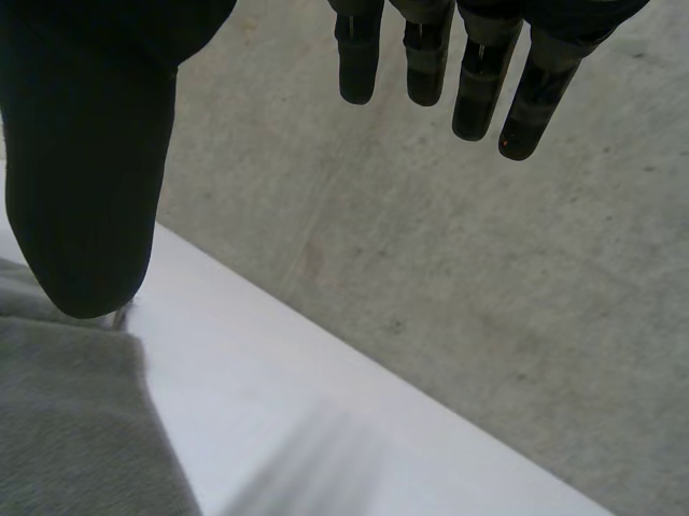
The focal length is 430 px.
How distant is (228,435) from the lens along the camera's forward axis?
0.422 m

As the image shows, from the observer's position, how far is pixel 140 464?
333mm

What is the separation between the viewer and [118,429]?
352 mm

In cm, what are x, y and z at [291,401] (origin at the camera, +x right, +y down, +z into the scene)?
(-6.1, 18.0, 51.8)

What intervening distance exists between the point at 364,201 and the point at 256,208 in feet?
0.658

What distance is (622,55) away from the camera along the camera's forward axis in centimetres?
55.1

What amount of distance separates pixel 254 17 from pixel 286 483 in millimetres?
706

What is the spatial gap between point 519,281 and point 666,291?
185 millimetres

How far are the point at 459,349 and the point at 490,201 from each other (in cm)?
23.5

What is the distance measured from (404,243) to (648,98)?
0.376 metres

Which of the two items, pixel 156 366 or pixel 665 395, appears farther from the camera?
pixel 665 395

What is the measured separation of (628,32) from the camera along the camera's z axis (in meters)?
0.547

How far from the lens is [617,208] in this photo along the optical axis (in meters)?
0.572

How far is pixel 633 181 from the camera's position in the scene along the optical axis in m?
0.562

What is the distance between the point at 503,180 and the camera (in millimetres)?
618

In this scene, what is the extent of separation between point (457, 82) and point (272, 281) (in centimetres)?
44.5

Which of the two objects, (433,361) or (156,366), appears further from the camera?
(433,361)

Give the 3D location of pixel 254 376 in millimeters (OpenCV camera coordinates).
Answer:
(-108, 154, 532)

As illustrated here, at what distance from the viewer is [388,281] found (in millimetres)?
694

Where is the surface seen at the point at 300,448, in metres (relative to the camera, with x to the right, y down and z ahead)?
(-0.042, 0.207, 0.450)

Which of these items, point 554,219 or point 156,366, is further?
point 554,219
